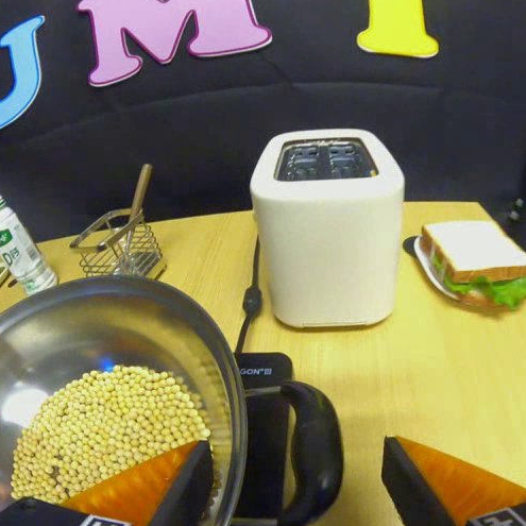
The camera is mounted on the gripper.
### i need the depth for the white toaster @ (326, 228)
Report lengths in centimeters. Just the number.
26.3

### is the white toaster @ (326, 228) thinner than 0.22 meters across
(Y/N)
Y

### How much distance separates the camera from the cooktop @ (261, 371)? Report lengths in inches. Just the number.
10.3

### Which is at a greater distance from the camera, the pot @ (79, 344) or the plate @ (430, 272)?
plate

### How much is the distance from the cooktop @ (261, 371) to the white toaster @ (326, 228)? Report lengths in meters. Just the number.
0.136

